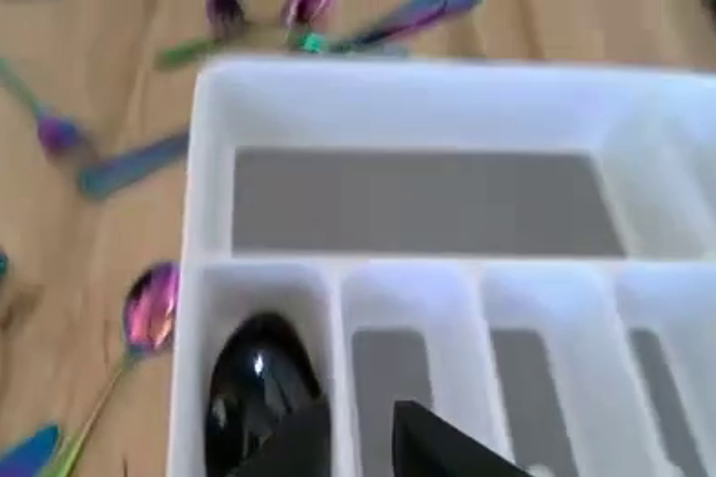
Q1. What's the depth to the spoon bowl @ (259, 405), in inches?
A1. 9.3 inches

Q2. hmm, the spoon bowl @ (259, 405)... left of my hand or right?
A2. left

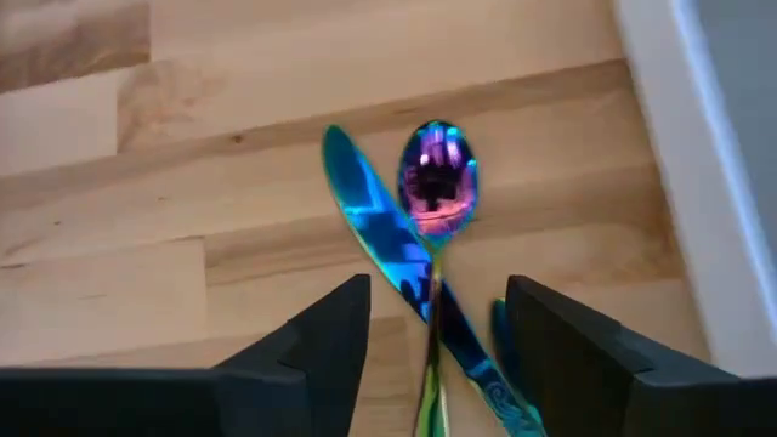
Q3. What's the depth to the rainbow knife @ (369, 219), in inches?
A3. 6.1 inches

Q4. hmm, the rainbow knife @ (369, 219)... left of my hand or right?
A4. left

